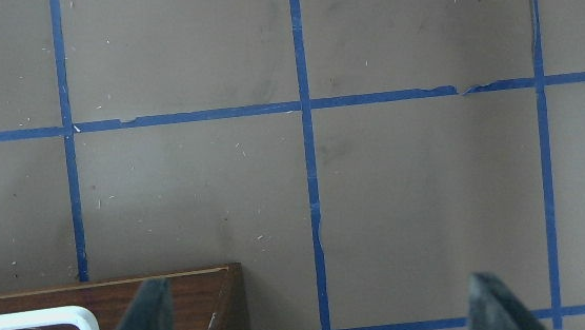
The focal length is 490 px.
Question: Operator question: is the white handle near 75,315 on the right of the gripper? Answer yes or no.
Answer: No.

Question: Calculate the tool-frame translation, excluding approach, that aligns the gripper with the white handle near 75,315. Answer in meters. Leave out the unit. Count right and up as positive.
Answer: -0.158, -0.105

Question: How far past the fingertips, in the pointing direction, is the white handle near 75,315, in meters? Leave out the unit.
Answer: 0.171

